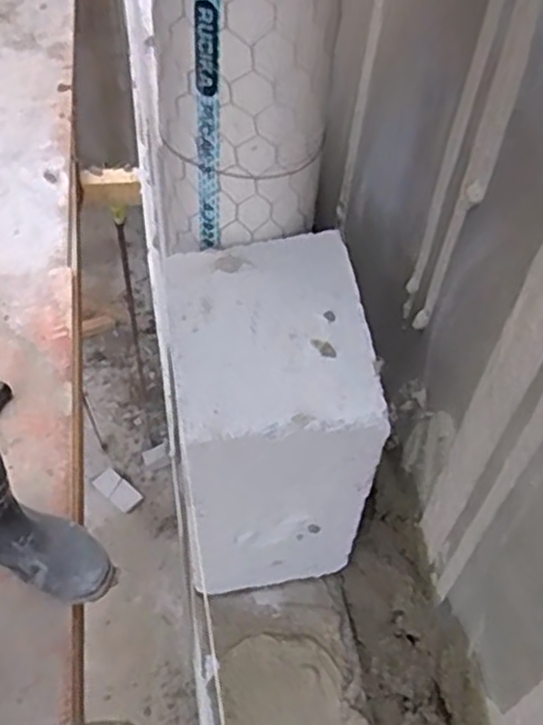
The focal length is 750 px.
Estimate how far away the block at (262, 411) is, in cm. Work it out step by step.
Edge pixels: (257, 242), (303, 579)
Real size ≈ 19.9 cm
Apparent size = sqrt((303 - 257)^2 + (579 - 242)^2) = 340 px
Depth = focal length * real size / apparent size = 750 * 19.9 / 340 = 43.9 cm
